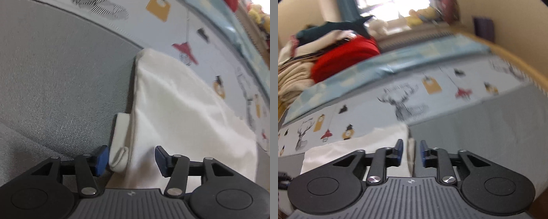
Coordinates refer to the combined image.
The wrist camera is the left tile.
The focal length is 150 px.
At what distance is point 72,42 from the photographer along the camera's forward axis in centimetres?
17.7

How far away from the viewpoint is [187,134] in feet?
0.631

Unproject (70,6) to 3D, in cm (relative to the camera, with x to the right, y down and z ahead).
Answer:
(-11.0, -18.0, 18.7)

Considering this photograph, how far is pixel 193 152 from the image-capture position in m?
0.192

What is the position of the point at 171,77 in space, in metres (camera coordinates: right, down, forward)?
(0.051, -0.045, 0.200)

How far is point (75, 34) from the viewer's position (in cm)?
18.2

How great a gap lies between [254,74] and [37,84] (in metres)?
0.938

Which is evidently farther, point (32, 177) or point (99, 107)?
point (99, 107)

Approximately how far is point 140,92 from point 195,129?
97 mm

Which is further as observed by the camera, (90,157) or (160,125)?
(160,125)

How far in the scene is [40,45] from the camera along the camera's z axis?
0.505 ft

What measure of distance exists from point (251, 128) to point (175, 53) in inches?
16.23

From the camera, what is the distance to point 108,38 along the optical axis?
206mm

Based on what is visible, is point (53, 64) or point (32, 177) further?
point (53, 64)

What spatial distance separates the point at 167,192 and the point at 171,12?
406 mm

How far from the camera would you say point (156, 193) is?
0.195ft

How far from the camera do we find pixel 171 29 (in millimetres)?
293
